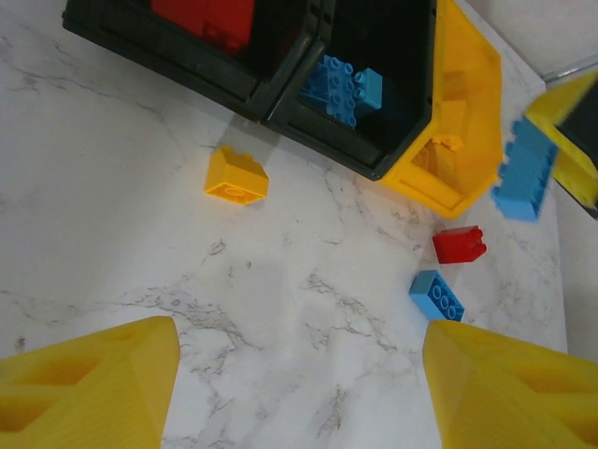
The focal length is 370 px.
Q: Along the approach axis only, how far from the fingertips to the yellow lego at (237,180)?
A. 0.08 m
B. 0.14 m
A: B. 0.14 m
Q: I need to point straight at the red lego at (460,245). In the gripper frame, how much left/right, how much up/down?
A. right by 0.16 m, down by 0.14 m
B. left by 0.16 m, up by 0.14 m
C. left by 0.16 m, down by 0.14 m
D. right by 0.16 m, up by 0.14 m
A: A. right by 0.16 m, down by 0.14 m
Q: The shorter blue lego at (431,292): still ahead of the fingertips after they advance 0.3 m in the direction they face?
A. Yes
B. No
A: B. No
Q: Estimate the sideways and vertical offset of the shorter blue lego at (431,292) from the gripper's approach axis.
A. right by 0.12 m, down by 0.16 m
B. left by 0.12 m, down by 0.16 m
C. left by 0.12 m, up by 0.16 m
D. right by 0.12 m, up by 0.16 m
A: A. right by 0.12 m, down by 0.16 m
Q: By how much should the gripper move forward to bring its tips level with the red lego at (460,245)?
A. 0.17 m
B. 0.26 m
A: B. 0.26 m
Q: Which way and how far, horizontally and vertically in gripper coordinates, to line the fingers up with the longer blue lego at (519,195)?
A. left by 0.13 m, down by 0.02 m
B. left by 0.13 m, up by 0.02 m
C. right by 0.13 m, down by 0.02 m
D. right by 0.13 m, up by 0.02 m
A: C. right by 0.13 m, down by 0.02 m
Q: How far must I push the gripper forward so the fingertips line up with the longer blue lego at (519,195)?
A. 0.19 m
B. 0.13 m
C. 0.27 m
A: B. 0.13 m
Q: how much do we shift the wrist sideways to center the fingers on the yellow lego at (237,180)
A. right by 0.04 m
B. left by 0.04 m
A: B. left by 0.04 m
